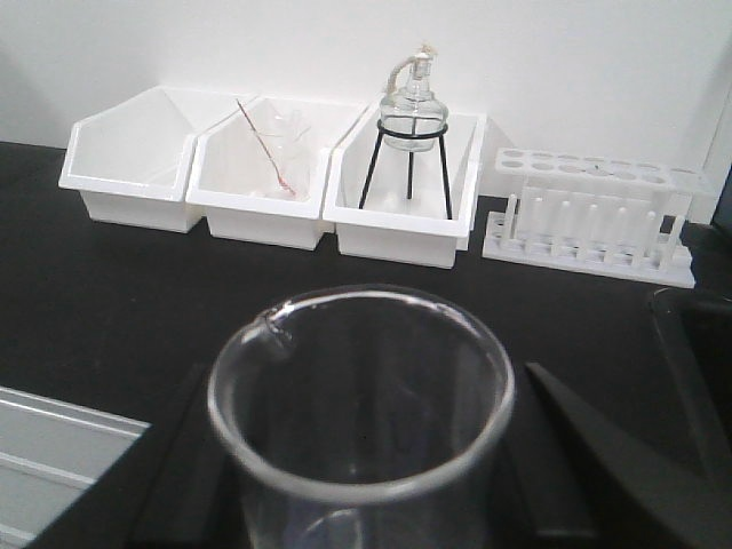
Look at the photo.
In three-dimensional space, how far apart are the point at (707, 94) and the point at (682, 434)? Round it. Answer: ~43 cm
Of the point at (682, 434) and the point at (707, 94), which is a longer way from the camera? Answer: the point at (707, 94)
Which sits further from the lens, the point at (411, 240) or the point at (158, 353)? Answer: the point at (411, 240)
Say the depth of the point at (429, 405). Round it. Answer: ~12 cm
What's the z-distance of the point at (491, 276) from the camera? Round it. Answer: ~61 cm
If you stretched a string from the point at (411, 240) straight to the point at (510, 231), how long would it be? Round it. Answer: ~14 cm
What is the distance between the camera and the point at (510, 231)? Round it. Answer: ~67 cm
